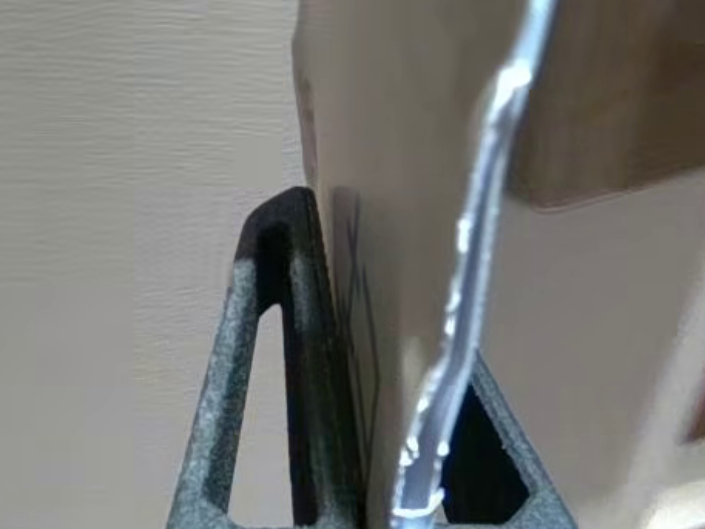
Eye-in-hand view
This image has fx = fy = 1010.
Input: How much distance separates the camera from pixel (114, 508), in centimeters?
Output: That's 26.0 centimeters.
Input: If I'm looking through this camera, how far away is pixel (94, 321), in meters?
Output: About 0.213 meters from the camera.
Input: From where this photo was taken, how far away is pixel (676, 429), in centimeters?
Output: Roughly 34.8 centimeters.
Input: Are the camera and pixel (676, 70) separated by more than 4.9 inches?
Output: yes
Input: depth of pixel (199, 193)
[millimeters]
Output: 203 millimeters.
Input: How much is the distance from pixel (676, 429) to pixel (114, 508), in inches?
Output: Around 7.5 inches.
